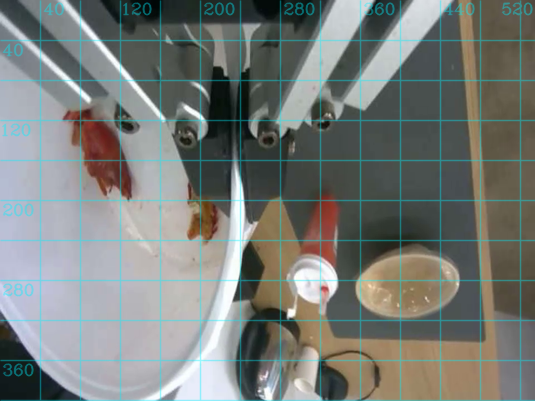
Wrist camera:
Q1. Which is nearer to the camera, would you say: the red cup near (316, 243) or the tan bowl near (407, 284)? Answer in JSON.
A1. {"value": "red cup"}

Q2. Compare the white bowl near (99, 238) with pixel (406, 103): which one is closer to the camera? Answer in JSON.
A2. {"value": "white bowl near (99, 238)"}

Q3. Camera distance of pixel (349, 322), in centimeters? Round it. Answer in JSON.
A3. {"value_cm": 83}

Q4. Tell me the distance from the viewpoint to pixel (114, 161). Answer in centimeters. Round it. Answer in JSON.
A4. {"value_cm": 21}

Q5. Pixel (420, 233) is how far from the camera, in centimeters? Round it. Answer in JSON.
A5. {"value_cm": 61}

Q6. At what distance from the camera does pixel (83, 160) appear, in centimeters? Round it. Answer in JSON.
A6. {"value_cm": 22}

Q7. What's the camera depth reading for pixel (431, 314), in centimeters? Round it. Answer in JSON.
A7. {"value_cm": 70}

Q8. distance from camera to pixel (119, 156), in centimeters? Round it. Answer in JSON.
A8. {"value_cm": 21}

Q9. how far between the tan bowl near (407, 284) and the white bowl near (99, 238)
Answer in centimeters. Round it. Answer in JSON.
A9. {"value_cm": 65}

